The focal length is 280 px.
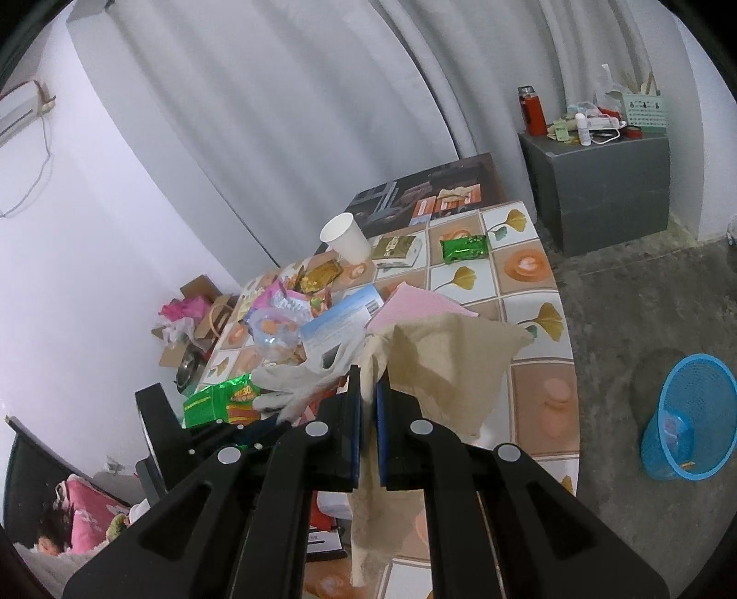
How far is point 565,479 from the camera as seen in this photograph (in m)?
0.167

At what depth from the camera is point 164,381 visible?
49.34 inches

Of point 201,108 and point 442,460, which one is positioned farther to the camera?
point 201,108

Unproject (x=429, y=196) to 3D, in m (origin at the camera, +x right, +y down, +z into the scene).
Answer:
(0.177, -0.298, 0.730)

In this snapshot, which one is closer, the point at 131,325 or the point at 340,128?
the point at 340,128

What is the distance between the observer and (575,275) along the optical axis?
0.782 metres

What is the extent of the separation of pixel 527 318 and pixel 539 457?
0.505 ft

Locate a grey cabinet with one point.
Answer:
[599, 194]

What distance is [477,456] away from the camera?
7.0 centimetres

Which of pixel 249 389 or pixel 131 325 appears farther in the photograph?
pixel 131 325

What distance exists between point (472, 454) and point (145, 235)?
1.616 metres

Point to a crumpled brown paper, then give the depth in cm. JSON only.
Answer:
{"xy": [452, 360], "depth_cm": 13.7}

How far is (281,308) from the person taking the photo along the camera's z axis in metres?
0.514

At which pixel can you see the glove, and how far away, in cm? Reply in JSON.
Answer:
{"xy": [304, 383], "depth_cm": 31.7}

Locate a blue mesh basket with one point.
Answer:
(691, 419)

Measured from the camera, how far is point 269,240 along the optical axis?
1.438m

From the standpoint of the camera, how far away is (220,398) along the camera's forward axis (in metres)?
0.361

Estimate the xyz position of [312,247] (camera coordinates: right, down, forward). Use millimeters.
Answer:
(-264, -296, 1416)

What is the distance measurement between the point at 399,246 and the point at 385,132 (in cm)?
75.9

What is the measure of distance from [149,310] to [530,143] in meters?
1.970

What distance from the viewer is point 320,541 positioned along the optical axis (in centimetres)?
18.6
